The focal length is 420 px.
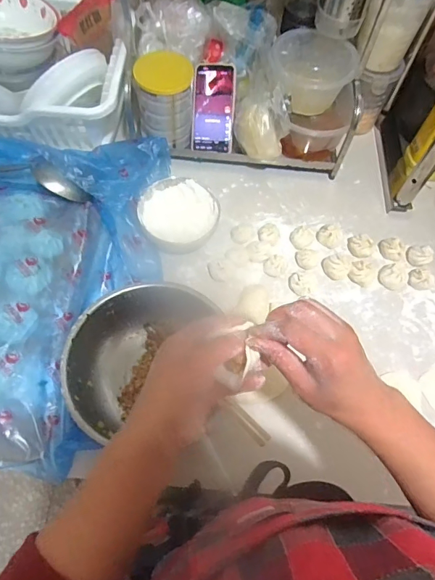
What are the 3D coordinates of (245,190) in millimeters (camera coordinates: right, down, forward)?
(55, -197, 828)

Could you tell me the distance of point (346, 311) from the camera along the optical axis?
733 millimetres

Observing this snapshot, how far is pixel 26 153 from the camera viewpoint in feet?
2.537

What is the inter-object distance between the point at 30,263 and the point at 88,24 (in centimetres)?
45.1

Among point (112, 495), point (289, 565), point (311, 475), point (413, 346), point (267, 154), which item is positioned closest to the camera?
point (289, 565)

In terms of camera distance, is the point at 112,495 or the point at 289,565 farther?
the point at 112,495

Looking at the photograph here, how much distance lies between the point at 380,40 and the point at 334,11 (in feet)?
0.361

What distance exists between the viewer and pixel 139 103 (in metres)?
0.768

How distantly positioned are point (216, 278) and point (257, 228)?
137mm

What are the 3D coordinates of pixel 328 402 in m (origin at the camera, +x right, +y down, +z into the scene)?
(0.089, 0.090, 0.336)

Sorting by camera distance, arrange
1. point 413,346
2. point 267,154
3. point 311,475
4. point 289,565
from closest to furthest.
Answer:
point 289,565, point 311,475, point 413,346, point 267,154

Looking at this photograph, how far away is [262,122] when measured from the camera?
0.731 m

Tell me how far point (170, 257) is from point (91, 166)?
0.203 m

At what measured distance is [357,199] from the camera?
0.837m

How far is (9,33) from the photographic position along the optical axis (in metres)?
0.772

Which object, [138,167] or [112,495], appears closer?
[112,495]

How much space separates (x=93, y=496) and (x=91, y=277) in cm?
44.7

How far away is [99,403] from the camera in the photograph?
58.9 centimetres

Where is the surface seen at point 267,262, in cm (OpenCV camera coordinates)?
(8.8, -4.7, 73.2)

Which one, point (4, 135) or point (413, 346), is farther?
point (4, 135)

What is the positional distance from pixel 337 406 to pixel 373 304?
0.441m

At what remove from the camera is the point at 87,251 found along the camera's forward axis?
2.367 feet

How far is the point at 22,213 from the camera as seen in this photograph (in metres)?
0.724
